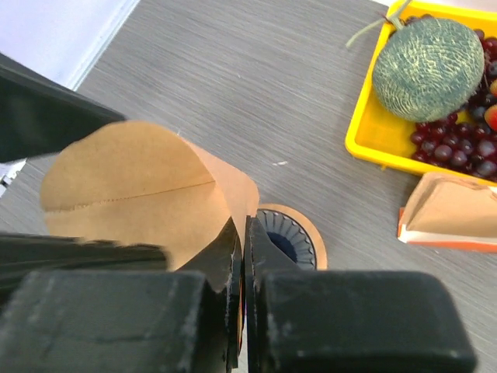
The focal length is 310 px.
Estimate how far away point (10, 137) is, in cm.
14.7
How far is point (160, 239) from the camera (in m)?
0.155
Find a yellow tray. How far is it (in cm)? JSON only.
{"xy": [377, 139], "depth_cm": 46.3}
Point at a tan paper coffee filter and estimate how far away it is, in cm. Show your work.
Pixel: (130, 184)
Edge pixels: (53, 165), (245, 219)
Span in pixels = sqrt((245 - 53)^2 + (219 - 165)^2) = 199 px
Physical span ≈ 8.3 cm
Depth = focal length * physical span / span in pixels = 310 * 8.3 / 199 = 12.9 cm
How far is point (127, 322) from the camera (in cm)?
3.1
